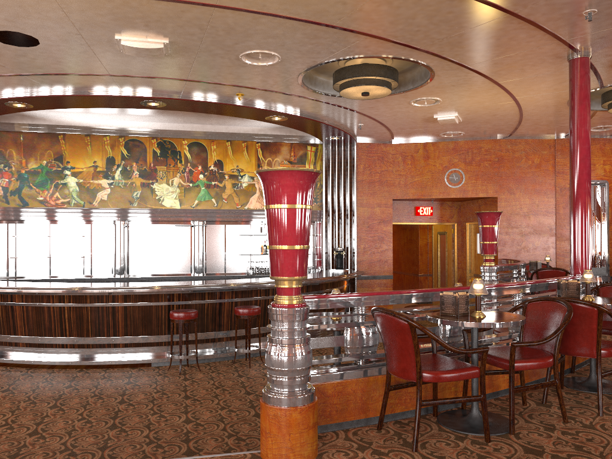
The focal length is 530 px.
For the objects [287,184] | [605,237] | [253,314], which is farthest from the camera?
[605,237]

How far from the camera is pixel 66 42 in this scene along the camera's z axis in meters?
5.28

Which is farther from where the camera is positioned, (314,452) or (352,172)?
(352,172)

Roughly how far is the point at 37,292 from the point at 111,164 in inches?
143

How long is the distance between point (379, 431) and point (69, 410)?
128 inches

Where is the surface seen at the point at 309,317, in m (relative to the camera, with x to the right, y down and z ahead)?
(0.02, 0.52, 3.41)

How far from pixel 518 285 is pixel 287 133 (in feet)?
22.2

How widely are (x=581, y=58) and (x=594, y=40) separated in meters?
0.32

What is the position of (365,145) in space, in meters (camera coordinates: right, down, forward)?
(1.18, -1.81, 10.48)

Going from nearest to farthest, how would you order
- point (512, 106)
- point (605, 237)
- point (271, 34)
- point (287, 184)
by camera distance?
point (287, 184), point (271, 34), point (512, 106), point (605, 237)

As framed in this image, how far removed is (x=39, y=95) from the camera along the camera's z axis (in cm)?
702

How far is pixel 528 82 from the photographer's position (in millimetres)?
6648

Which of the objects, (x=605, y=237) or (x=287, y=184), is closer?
(x=287, y=184)

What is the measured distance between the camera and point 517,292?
4.39 meters

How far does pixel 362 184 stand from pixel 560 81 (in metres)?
4.45

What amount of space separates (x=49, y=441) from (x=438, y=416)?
122 inches

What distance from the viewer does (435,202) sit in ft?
37.1

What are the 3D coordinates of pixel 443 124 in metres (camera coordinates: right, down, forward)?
(2.25, -1.85, 8.68)

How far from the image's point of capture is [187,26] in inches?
193

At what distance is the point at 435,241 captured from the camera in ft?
40.0

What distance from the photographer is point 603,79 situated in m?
6.56

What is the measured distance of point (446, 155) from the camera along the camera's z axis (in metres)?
10.4

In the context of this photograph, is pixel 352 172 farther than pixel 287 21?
Yes
